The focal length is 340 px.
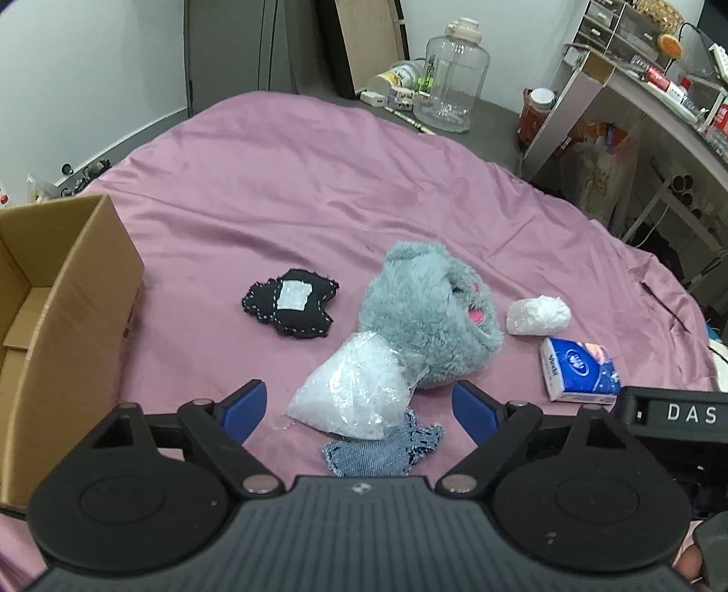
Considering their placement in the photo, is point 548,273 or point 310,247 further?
point 548,273

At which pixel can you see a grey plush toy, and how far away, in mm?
(423,304), 181 mm

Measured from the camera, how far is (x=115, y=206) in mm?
276

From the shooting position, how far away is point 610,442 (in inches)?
2.75

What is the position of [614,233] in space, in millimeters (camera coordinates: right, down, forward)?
(622, -169, 648)

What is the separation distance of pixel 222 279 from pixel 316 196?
0.130m

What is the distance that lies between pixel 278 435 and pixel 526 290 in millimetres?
239

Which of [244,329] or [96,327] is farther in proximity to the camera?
[244,329]

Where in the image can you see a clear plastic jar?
[452, 77]

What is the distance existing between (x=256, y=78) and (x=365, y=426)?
4.259 feet

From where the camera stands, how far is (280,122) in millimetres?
403

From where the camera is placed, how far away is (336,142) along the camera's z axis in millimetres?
385

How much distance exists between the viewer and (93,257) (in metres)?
0.154

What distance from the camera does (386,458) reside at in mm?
171

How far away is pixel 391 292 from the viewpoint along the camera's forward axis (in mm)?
194

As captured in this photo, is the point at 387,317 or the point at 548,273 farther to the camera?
the point at 548,273

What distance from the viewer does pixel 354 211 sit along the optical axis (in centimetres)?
31.2

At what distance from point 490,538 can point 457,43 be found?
641 mm

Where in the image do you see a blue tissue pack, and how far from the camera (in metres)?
(578, 371), 0.212 metres

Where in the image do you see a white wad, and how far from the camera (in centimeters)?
(537, 313), 22.9 centimeters

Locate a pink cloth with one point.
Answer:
[273,181]

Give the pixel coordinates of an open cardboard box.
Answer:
(68, 318)

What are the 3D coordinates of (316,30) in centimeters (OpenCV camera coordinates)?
(-8.6, -52.7, 49.6)
